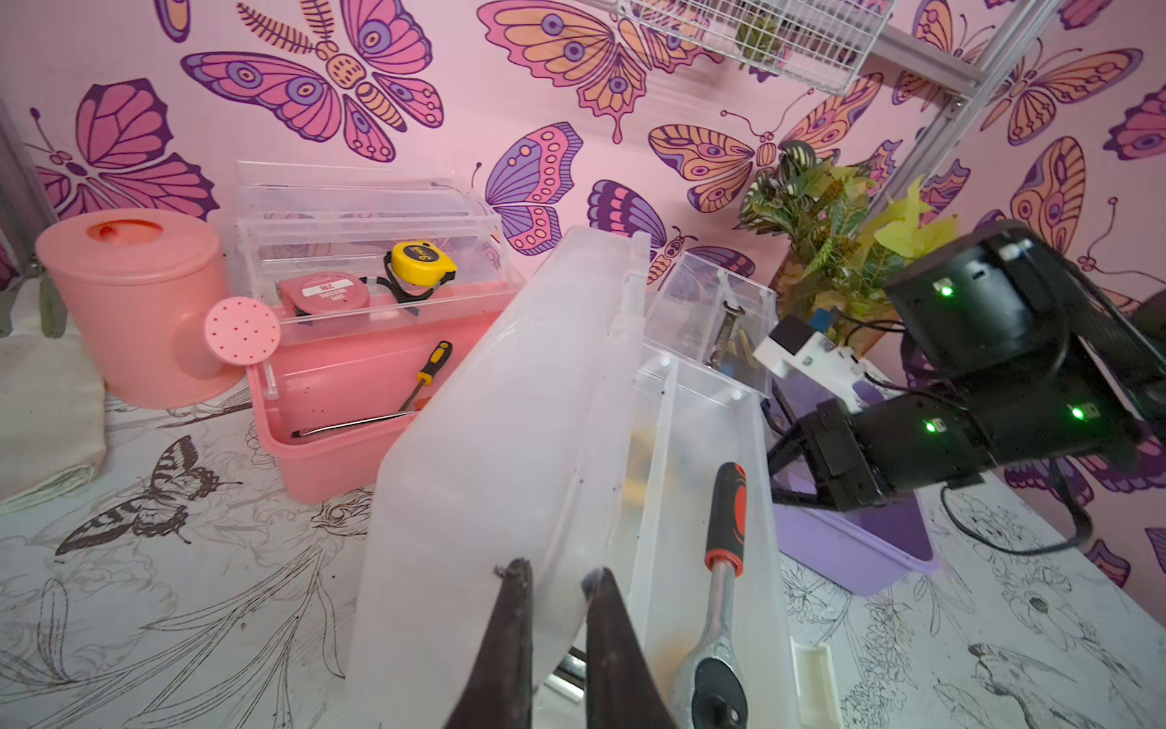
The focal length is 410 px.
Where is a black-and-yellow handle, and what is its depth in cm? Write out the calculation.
Pixel: (443, 350)
Edge pixels: (421, 383), (449, 342)
Apparent span = sqrt((449 - 421)^2 + (383 - 342)^2) = 50 px
Physical span ≈ 5.1 cm
Distance from the camera = focal length * physical span / apparent span = 410 * 5.1 / 50 = 41.8 cm
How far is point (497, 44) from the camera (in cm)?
45.9
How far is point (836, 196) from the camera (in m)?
0.49
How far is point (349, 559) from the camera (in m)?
0.29
